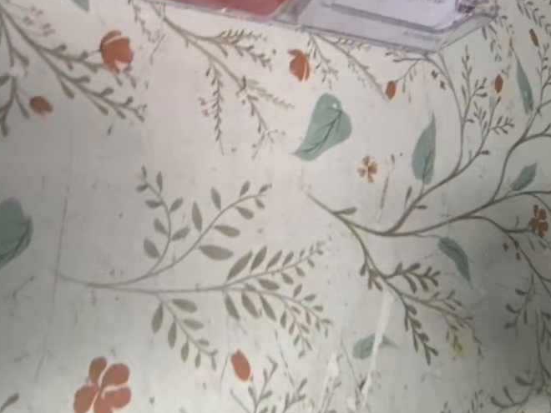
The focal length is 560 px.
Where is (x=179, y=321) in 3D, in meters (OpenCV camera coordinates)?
(-0.031, 0.033, 0.174)

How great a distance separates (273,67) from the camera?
210 millimetres

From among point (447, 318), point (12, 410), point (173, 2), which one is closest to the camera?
point (12, 410)

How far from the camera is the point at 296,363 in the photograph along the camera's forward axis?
0.669ft

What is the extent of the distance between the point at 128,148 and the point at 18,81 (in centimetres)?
3.8

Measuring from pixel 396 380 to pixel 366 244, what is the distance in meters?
0.050

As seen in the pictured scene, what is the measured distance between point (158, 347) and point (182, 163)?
5.4 centimetres

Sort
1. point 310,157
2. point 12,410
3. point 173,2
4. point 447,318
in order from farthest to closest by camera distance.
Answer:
point 447,318, point 310,157, point 173,2, point 12,410

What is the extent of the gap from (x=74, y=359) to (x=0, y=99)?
0.230ft

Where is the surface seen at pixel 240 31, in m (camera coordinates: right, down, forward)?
(-0.014, -0.060, 0.201)

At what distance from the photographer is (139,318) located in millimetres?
165

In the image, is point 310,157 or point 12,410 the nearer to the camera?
point 12,410

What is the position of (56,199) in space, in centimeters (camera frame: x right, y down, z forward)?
(-6.2, -0.2, 15.1)

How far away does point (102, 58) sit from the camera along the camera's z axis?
0.163 metres

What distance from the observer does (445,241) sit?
26.6cm

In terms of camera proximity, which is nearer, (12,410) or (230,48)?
(12,410)

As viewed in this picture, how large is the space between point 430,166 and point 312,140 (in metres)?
0.070

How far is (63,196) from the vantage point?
15.2 cm

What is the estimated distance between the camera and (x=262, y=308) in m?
0.196

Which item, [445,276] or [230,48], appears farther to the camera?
[445,276]

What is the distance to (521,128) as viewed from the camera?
1.045 ft

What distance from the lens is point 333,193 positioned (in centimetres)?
22.4

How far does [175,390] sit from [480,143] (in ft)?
0.631
